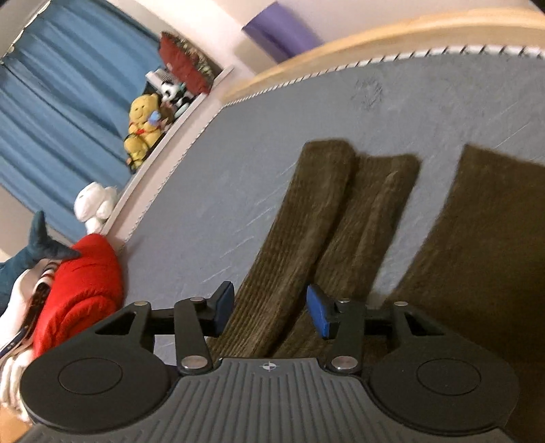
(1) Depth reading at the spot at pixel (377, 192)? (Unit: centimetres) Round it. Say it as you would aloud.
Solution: Twenty-one centimetres.
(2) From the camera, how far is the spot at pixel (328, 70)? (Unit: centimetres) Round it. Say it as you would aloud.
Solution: Forty-six centimetres.
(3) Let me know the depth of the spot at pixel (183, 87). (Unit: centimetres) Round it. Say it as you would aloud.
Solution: One hundred six centimetres.
